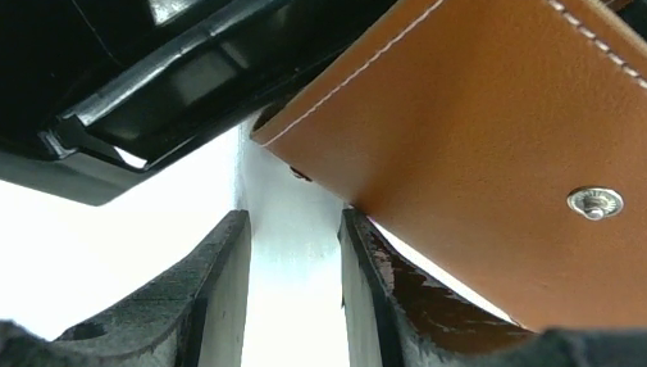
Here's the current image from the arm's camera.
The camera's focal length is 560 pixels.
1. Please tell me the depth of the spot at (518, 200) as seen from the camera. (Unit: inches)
The spot at (518, 200) has a depth from the camera of 4.7 inches.
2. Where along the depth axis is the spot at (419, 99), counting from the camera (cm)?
From where the picture was taken, the spot at (419, 99) is about 10.4 centimeters away.
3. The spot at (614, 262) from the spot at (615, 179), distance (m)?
Between the spot at (614, 262) and the spot at (615, 179), the distance is 0.028 meters.
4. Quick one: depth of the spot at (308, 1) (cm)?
The depth of the spot at (308, 1) is 9.3 centimeters.
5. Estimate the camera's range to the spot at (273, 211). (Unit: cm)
The distance from the camera to the spot at (273, 211) is 15.2 centimeters.
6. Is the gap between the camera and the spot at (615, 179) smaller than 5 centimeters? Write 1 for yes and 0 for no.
0
